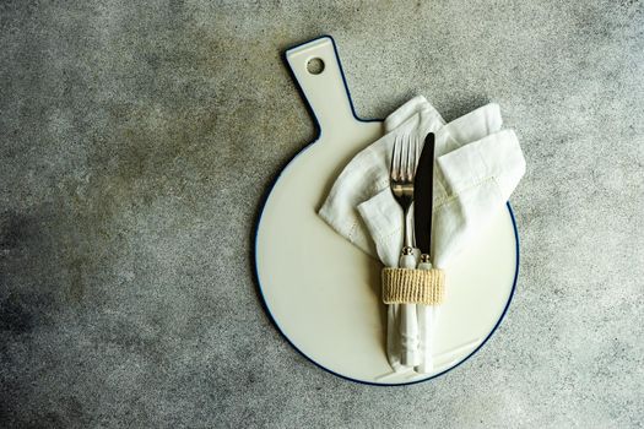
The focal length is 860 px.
Operator: Estimate which is larger: the fork handle @ <409, 320> or the cutlery set @ <412, 233>.
Robot: Size-wise, of the fork handle @ <409, 320> and the cutlery set @ <412, 233>, the bigger one is the cutlery set.
Operator: Estimate which is larger: the knife @ <423, 243> or the white linen napkin @ <456, 194>.
Robot: Size-wise, of the knife @ <423, 243> and the white linen napkin @ <456, 194>, the bigger one is the white linen napkin.
Operator: Wider than 600 mm? I mean the white ceramic serving board @ <346, 275>. True or false?
Robot: False
Operator: What's the actual width across the fork handle @ <409, 320>? Roughly is fine.
Robot: Side to side, the width of the fork handle @ <409, 320> is about 16 mm.
Operator: Could you work out the distance between the cutlery set @ <412, 233> and the white linen napkin @ <456, 194>? Roughly is fine.
Robot: The estimated distance from the white linen napkin @ <456, 194> to the cutlery set @ <412, 233> is 54 mm.
Operator: I'm wondering how far the knife @ <423, 243> is from the white ceramic serving board @ <346, 275>. Roughly is fine.
Robot: The distance of the white ceramic serving board @ <346, 275> from the knife @ <423, 243> is about 86 mm.
